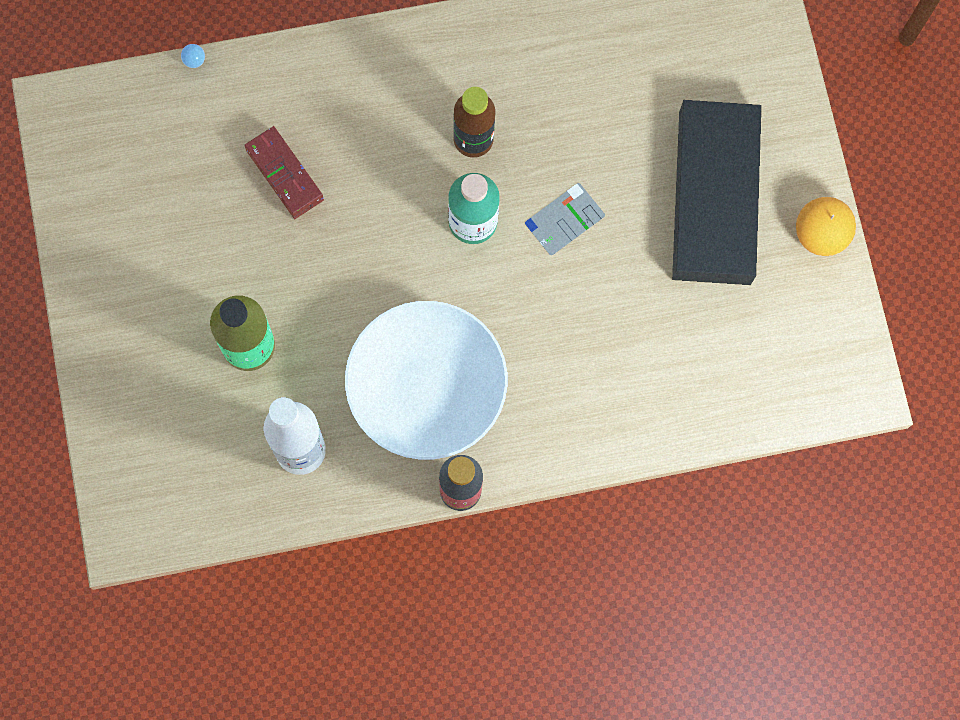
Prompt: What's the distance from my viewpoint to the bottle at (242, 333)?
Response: about 205 centimetres

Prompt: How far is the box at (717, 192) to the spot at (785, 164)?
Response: about 11 centimetres

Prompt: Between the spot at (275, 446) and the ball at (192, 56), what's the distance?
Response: about 54 centimetres

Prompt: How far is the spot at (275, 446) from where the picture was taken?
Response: about 201 centimetres

